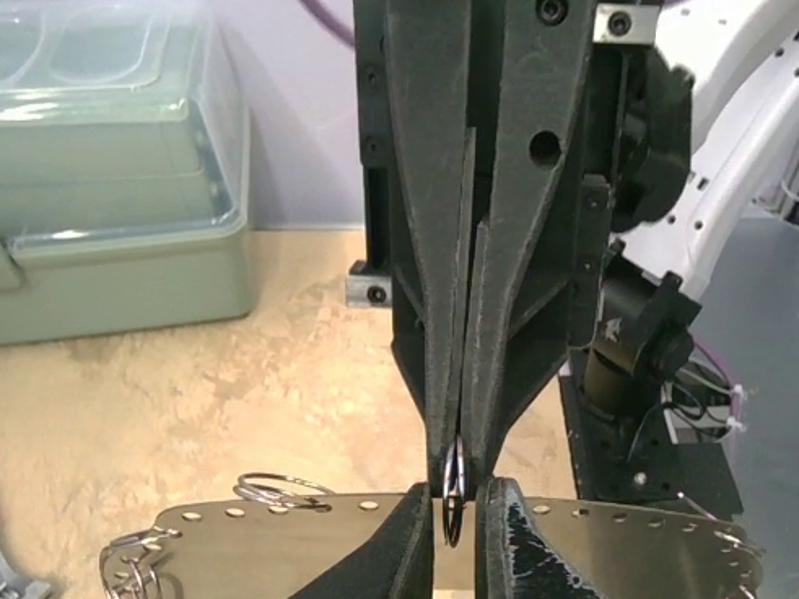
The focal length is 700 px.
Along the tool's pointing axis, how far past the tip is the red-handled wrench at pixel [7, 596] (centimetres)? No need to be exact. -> 11 cm
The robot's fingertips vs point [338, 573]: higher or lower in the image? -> higher
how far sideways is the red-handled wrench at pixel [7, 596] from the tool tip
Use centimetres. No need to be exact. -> left by 31 cm
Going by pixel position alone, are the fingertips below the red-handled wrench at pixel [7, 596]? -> no
